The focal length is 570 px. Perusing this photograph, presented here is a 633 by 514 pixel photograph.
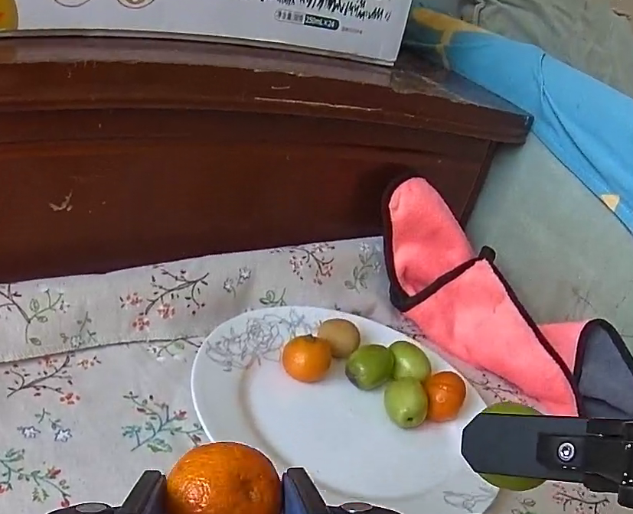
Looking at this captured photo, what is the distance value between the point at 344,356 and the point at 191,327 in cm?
10.6

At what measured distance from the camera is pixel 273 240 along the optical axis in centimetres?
43.7

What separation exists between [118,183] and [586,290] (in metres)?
0.383

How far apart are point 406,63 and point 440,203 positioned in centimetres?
15.0

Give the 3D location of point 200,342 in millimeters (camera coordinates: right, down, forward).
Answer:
(-77, 57, 375)

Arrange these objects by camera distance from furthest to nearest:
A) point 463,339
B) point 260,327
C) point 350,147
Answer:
point 463,339 > point 350,147 > point 260,327

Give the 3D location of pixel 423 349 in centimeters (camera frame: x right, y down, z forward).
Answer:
(8.1, 6.7, 42.2)

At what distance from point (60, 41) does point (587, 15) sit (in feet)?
3.018

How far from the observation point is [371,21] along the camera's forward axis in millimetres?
433

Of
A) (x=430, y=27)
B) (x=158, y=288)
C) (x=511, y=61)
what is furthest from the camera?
(x=430, y=27)

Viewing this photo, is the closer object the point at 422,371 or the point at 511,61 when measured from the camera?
the point at 422,371

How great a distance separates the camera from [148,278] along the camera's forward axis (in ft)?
1.168

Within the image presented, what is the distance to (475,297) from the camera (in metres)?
0.469

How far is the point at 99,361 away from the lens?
33.1 centimetres

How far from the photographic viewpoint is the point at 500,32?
696mm

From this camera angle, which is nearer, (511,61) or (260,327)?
(260,327)

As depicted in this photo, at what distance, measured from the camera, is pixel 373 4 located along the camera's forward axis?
0.426 metres

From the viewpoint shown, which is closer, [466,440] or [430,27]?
[466,440]

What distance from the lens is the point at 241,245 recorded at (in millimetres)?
423

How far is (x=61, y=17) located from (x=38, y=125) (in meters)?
0.075

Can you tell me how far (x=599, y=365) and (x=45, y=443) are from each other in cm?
41.6

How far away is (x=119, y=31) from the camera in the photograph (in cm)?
33.6

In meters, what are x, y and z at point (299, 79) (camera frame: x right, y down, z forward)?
(-0.008, -0.113, 0.353)
